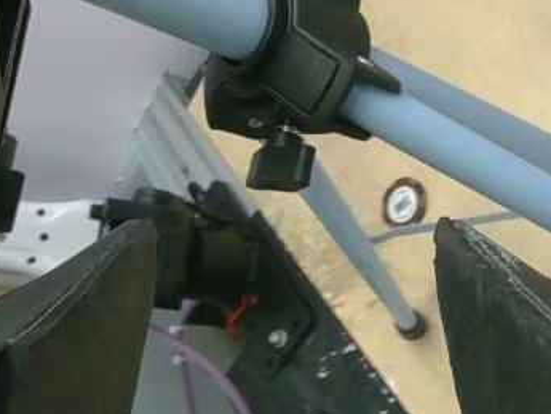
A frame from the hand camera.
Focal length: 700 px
| the surface at <118, 205> camera distance (m) | 0.51 |
| the surface at <411, 248> camera distance (m) | 0.49 |
| the surface at <19, 362> camera distance (m) | 0.08 |
| the surface at <519, 50> camera distance (m) | 0.45 |
| the surface at <508, 50> camera distance (m) | 0.45 |
